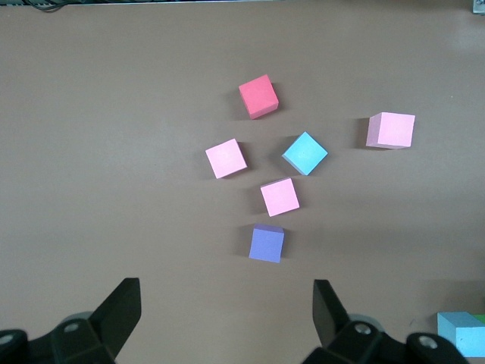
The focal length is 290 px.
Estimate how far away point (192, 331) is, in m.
0.66
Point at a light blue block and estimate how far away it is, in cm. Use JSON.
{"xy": [460, 327], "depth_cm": 56.9}
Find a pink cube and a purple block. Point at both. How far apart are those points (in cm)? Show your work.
Pink cube: at (258, 95), depth ≈ 56.4 cm
Purple block: at (389, 132), depth ≈ 55.3 cm
Offset in the image plane ≈ 25.8 cm
Depth offset = 56.4 - 55.3 = 1.1 cm
Distance = √(offset in the image plane² + depth offset²) = √(25.8² + 1.1²) = 25.8 cm
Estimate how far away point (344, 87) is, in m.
0.61
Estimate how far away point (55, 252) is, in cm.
66.6
